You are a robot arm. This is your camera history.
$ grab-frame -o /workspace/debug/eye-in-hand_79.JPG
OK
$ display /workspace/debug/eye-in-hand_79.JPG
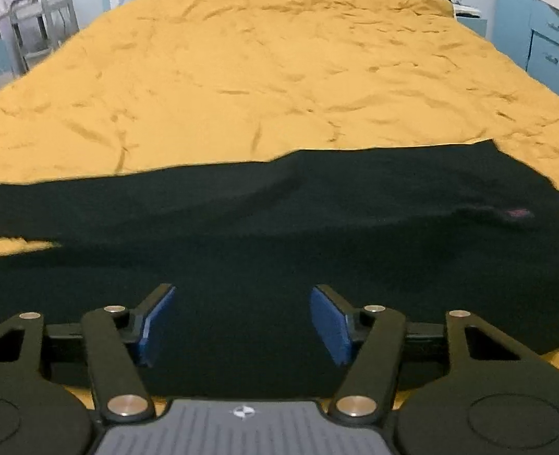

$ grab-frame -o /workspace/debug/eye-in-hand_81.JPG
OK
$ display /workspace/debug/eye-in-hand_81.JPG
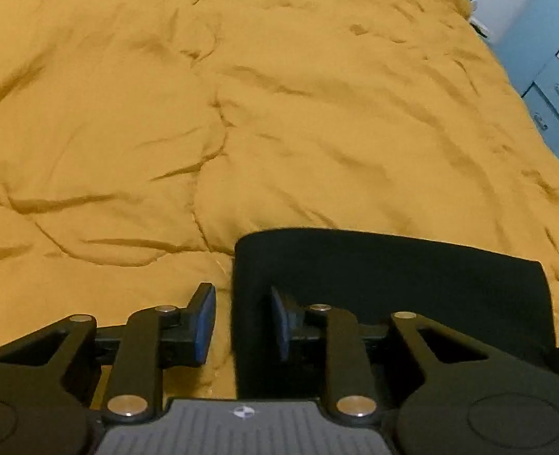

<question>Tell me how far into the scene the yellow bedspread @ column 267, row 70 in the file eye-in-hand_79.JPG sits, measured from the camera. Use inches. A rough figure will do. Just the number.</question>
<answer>32</answer>
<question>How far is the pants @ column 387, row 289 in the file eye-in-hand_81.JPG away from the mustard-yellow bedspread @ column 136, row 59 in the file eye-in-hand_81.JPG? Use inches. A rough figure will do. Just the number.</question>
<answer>8</answer>
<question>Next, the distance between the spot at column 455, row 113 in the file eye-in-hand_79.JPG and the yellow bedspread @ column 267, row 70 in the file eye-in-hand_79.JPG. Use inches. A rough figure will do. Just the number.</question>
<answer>17</answer>
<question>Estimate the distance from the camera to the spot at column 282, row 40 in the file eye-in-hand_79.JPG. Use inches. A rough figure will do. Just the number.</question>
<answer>40</answer>
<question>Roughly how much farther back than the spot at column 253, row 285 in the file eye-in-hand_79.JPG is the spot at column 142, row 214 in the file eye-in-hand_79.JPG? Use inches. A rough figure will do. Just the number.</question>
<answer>4</answer>
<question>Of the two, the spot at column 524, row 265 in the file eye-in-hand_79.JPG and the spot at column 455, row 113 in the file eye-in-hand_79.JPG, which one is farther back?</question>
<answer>spot at column 455, row 113 in the file eye-in-hand_79.JPG</answer>
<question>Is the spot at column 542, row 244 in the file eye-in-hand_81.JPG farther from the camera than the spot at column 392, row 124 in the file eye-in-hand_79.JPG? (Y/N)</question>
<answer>N</answer>
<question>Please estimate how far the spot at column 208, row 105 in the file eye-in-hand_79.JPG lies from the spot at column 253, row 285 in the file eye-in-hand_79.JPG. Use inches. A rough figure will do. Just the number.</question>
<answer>18</answer>
